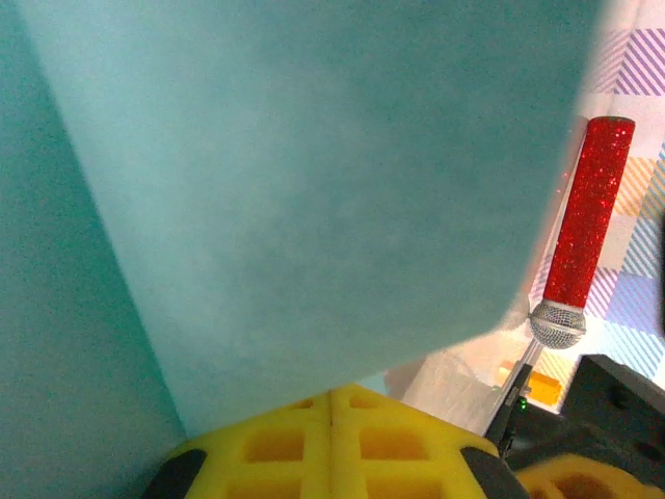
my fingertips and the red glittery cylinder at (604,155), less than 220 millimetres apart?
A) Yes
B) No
B
